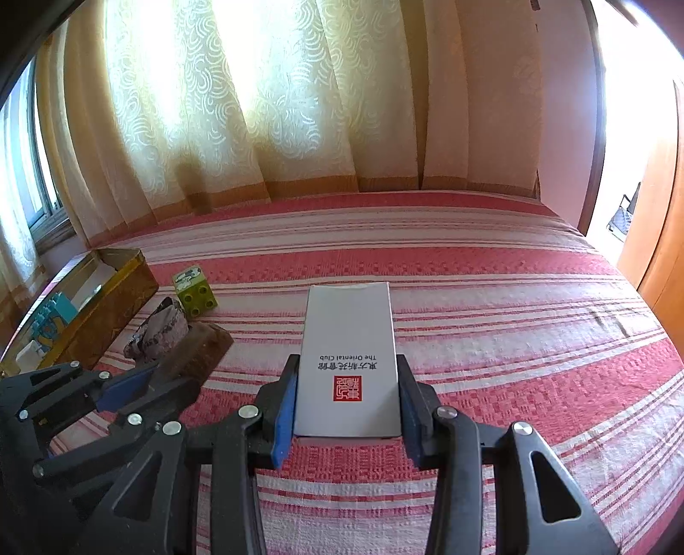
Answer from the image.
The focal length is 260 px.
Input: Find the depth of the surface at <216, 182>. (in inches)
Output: 15.3in.
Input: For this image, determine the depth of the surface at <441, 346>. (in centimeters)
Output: 17.4cm.
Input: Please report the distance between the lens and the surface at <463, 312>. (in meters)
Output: 0.197m.
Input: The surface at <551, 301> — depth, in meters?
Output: 0.195m.
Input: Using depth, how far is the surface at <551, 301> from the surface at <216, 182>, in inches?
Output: 19.9in.
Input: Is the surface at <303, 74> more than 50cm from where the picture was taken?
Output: No.
